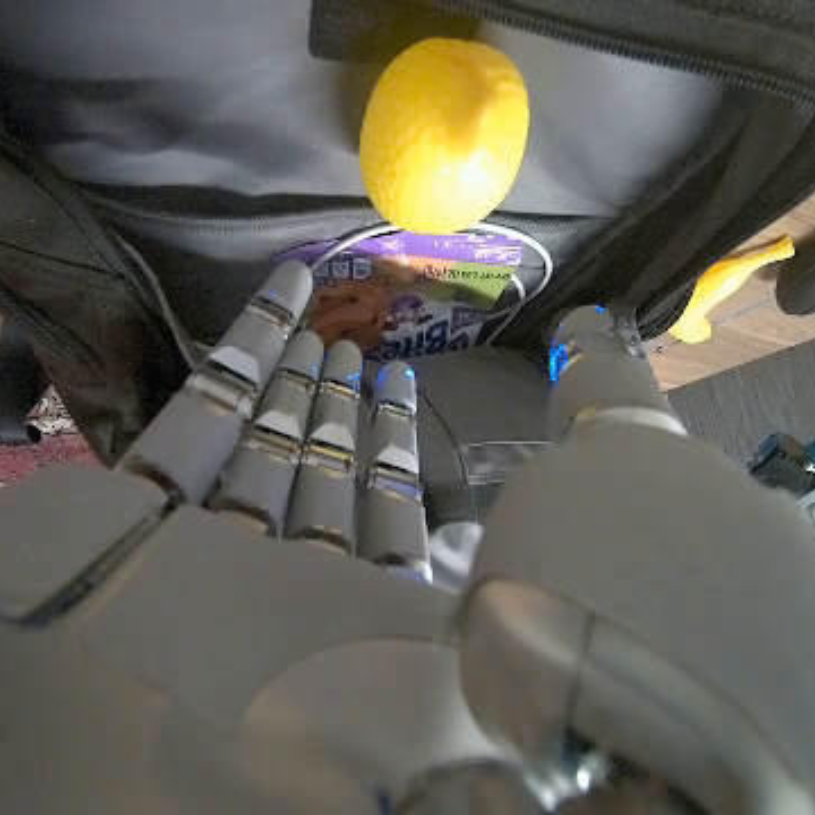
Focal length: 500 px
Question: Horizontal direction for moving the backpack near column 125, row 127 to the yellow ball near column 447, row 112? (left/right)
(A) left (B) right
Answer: (B) right

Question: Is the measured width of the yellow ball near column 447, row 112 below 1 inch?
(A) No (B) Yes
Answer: (A) No

